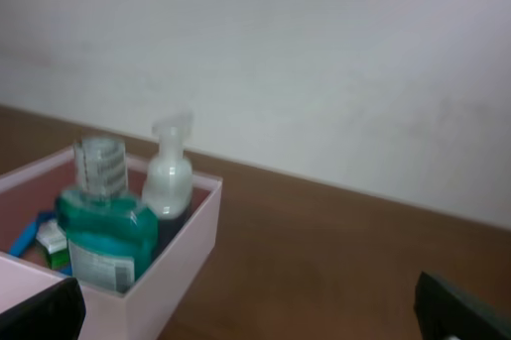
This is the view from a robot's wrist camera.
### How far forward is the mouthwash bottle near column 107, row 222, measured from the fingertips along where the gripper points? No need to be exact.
~11 cm

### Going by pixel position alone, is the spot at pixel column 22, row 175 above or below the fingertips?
above

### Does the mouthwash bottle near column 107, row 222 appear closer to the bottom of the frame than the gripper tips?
no

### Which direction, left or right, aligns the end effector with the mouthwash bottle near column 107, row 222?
left

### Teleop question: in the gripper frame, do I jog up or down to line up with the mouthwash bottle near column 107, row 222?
down

